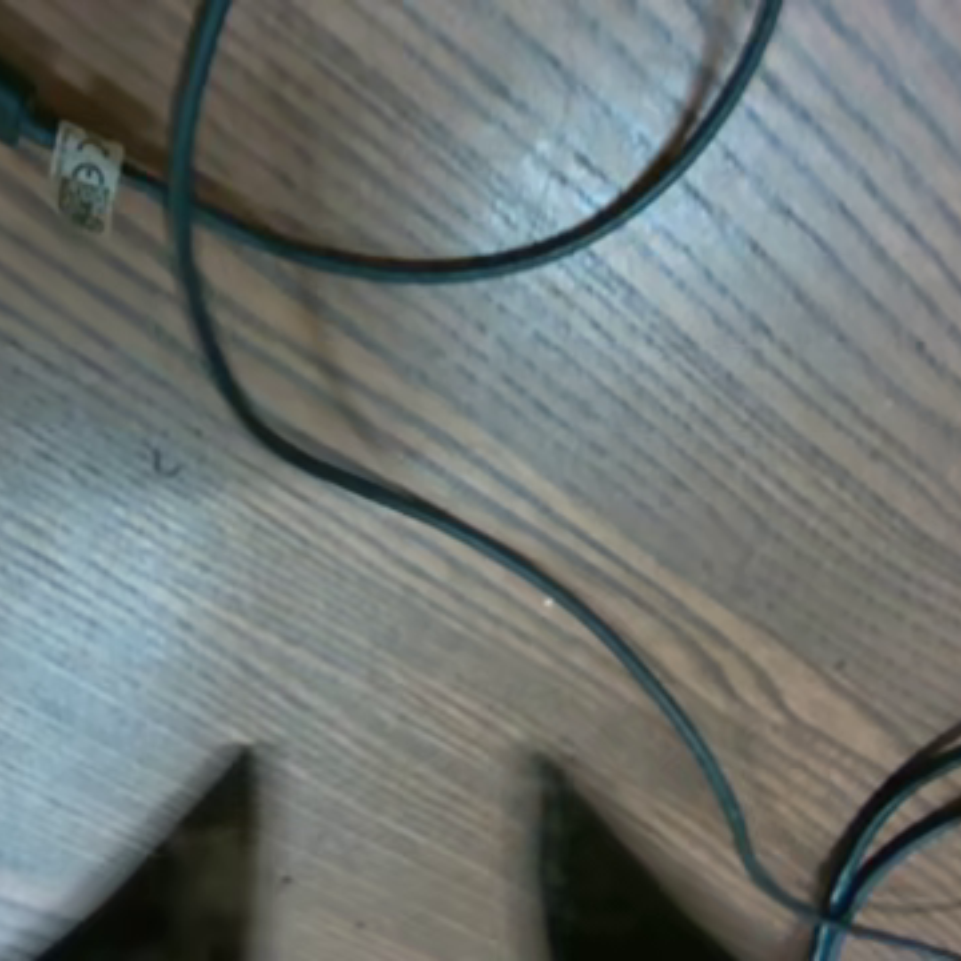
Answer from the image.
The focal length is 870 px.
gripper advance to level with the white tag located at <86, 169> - 9 centimetres
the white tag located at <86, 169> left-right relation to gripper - left
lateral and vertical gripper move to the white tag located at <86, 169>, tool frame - left 5 centimetres, up 6 centimetres
